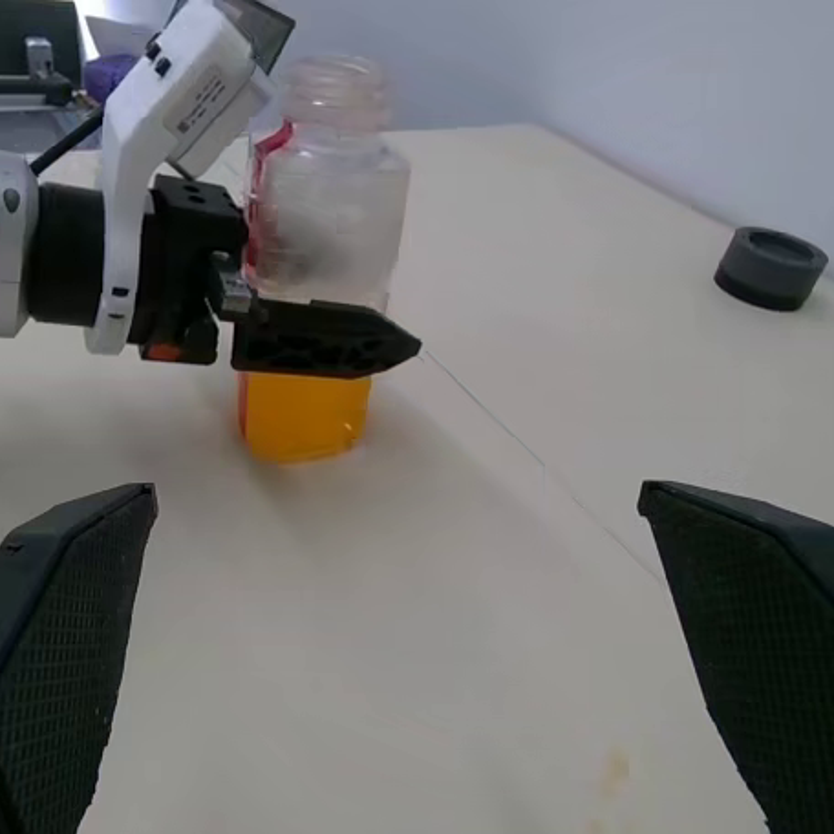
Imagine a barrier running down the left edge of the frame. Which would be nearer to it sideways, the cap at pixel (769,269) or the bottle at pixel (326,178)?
The bottle
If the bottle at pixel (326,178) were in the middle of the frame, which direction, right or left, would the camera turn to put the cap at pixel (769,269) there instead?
Right
